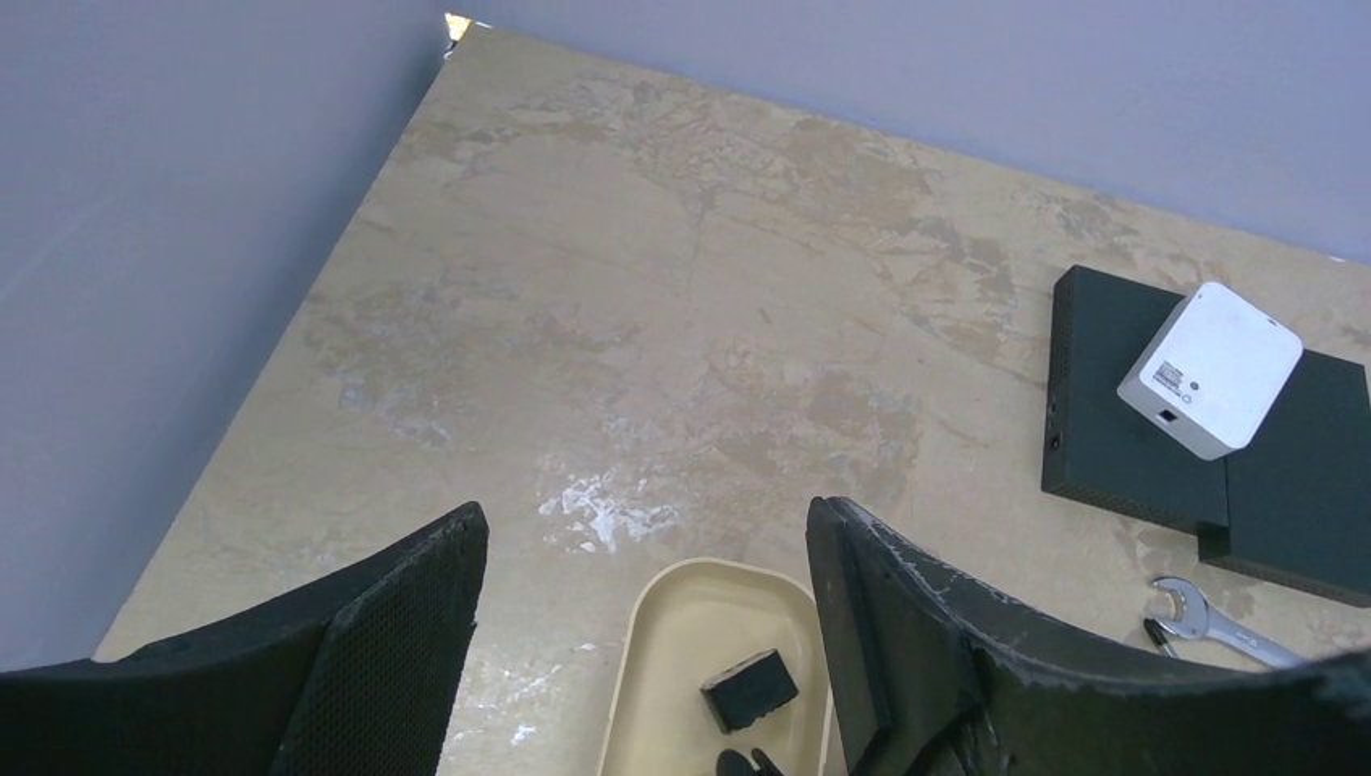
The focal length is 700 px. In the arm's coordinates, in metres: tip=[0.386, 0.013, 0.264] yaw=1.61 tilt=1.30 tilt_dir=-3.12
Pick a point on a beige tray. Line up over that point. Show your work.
Beige tray: pixel (696, 605)
Going straight down, the gripper lands at: (645, 645)
Offset right in the picture ≈ 0.027 m
Offset up in the picture ≈ 0.021 m
Picture right, in the arm's axes = (cos(yaw), sin(yaw)) = (cos(1.61), sin(1.61)) = (-0.039, 0.999)
Picture up, in the arm's axes = (-sin(yaw), cos(yaw)) = (-0.999, -0.039)
Move = offset right × picture right + offset up × picture up = 0.027 × (-0.039, 0.999) + 0.021 × (-0.999, -0.039) = (-0.022, 0.026) m
Target = tip + move = (0.386, 0.013) + (-0.022, 0.026) = (0.364, 0.039) m
Distance to move = √((-0.022)² + 0.026²) = 0.034 m
Lined up before the move (within 0.02 m)? 0.034 ≥ 0.02, so no
